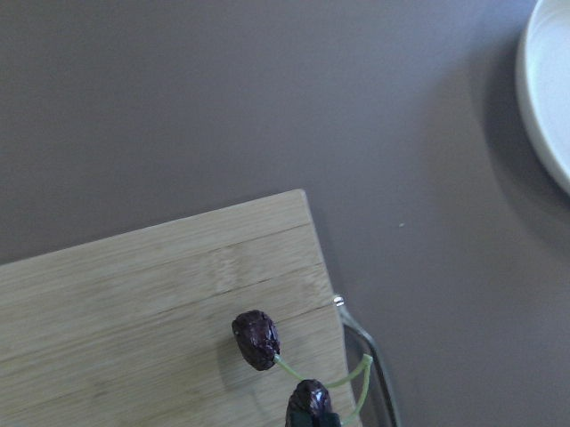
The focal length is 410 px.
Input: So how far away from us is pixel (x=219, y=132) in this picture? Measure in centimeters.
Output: That's 24.3 centimeters.
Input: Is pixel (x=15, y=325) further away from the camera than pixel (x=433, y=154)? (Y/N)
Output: N
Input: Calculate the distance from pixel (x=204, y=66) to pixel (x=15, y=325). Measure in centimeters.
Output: ~17.0 centimeters
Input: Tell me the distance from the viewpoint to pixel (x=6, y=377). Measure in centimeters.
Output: 18.7 centimeters from the camera.
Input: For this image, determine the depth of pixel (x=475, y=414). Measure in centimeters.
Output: Depth: 24.9 centimeters.
